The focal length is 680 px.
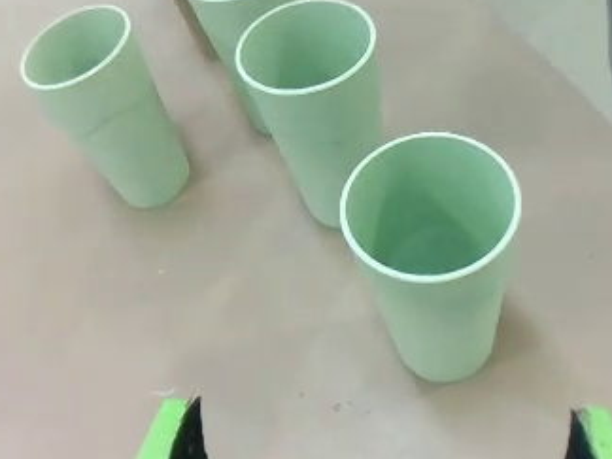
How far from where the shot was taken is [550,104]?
0.544 meters

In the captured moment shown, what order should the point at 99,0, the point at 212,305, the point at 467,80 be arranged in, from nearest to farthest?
the point at 212,305, the point at 467,80, the point at 99,0

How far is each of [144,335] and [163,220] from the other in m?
0.106

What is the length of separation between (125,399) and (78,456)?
56mm

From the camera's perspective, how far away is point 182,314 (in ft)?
1.669

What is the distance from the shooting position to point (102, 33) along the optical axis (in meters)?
0.499

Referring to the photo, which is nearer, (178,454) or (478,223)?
(178,454)

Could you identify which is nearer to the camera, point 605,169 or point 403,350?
point 403,350

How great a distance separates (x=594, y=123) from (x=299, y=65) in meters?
0.253

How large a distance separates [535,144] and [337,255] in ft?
0.609

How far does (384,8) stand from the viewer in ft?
2.149

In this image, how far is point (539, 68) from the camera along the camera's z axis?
0.569 m

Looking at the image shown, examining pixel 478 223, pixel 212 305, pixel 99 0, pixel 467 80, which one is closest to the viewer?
pixel 478 223

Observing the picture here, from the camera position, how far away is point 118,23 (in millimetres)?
482

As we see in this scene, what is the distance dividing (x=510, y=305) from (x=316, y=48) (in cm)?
22.4

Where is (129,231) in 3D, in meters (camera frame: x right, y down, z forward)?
(-0.151, 0.002, 0.565)

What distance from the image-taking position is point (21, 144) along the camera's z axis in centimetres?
66.4

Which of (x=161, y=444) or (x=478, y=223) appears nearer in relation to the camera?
(x=161, y=444)

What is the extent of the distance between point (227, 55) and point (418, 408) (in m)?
0.296

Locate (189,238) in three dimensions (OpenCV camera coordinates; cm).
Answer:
(-9.5, 0.8, 54.7)

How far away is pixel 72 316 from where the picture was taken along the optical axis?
53.1 cm

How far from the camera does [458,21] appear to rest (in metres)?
0.625

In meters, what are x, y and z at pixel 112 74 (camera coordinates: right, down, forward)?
(-0.135, -0.106, 0.447)
